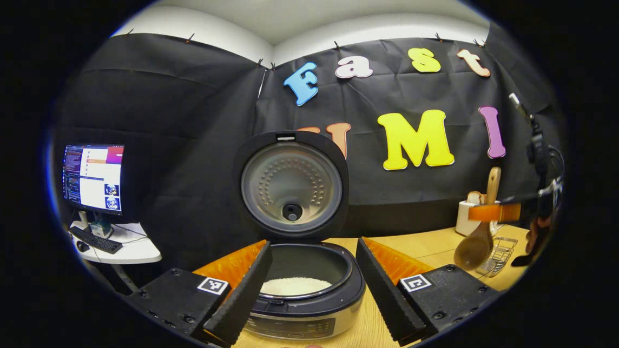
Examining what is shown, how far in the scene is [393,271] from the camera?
0.080 meters

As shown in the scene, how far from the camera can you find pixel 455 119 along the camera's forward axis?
1.736ft

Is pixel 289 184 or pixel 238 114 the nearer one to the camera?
pixel 289 184

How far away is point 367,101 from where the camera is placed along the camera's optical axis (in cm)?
76.2

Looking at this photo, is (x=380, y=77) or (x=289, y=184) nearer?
(x=289, y=184)

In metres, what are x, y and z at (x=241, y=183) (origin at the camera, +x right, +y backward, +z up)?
(-0.133, -0.316, -0.021)

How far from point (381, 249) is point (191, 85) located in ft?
3.595

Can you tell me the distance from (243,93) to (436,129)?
116.7 cm

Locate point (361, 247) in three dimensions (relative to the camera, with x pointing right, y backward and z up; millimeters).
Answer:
(44, -131, -72)

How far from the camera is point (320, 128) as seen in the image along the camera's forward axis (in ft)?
2.942

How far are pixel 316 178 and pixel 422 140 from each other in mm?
600

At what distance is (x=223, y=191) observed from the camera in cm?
88.9

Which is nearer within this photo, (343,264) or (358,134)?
(343,264)

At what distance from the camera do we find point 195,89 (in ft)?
2.263

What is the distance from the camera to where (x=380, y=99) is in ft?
2.375

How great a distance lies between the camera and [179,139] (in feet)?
2.246

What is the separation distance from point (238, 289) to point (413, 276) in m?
0.094
